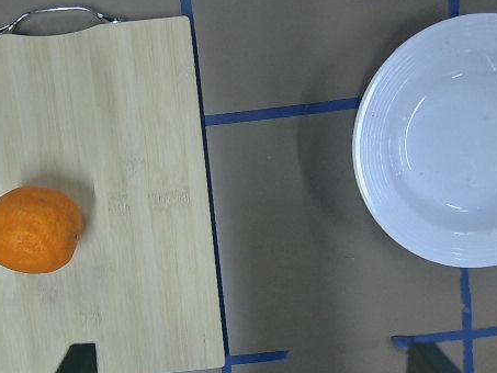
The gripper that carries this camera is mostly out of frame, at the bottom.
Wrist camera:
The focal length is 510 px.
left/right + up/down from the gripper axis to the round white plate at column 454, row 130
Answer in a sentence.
Pointing the fingers straight at the round white plate at column 454, row 130 calls for a shift of 21.1 cm to the right and 6.2 cm up.
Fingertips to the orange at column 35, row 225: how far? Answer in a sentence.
The separation between the fingertips and the orange at column 35, row 225 measures 28.9 cm.
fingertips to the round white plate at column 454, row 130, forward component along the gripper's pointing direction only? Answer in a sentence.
Moving straight along its axis, the tool tip reaches the level of the round white plate at column 454, row 130 after 31.6 cm.
